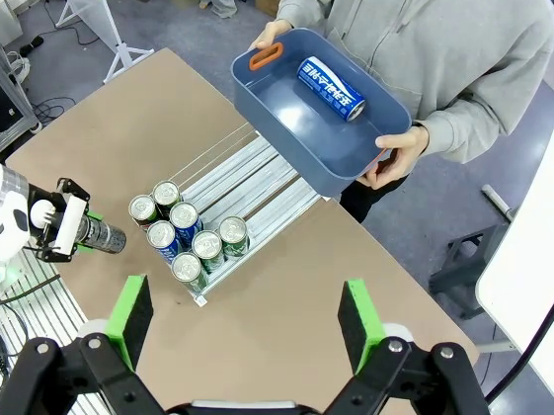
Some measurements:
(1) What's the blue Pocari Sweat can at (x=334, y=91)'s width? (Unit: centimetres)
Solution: 4.9
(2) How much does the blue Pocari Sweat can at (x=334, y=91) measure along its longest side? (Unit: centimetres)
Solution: 14.1
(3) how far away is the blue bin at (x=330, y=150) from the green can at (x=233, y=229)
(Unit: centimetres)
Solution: 22.5
